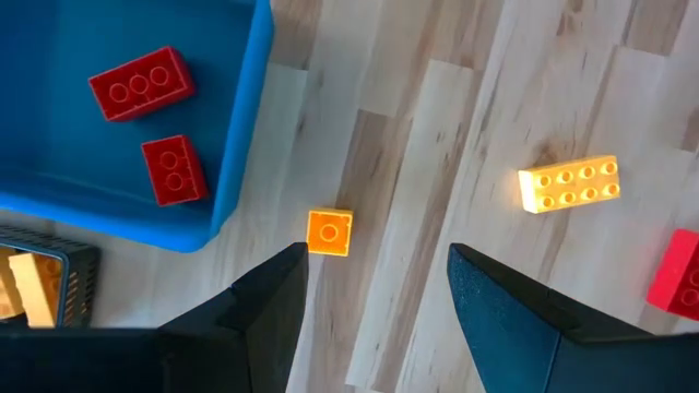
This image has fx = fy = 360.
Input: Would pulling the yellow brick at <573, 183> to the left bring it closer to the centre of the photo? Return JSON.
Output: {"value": "yes"}
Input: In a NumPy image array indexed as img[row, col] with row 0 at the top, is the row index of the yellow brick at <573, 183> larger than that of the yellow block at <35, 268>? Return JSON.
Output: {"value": "no"}
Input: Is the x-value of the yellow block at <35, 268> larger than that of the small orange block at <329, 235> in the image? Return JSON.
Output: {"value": "no"}
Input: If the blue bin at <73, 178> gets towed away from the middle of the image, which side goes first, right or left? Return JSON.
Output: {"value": "left"}
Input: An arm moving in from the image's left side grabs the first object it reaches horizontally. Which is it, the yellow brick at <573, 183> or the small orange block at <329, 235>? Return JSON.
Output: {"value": "the small orange block"}
